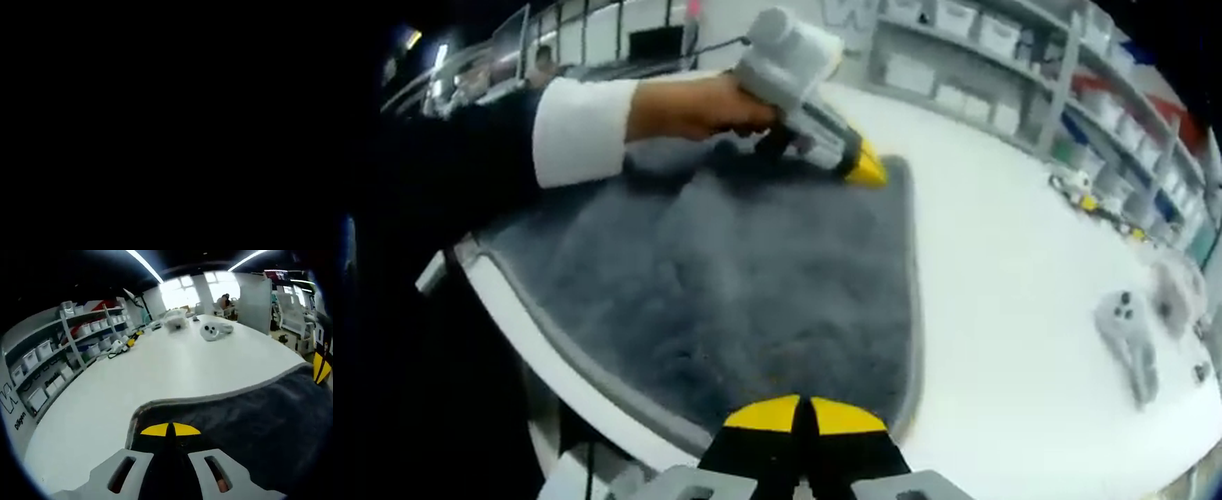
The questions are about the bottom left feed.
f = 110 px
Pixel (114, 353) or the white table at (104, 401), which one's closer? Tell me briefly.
The white table at (104, 401), it seems.
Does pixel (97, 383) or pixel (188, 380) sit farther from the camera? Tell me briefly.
Pixel (97, 383) is more distant.
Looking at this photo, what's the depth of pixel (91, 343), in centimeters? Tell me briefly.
Around 255.9 centimeters.
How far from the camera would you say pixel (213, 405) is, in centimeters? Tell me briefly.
Depth: 12.1 centimeters.
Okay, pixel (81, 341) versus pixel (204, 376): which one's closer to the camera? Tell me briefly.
Pixel (204, 376) is closer.
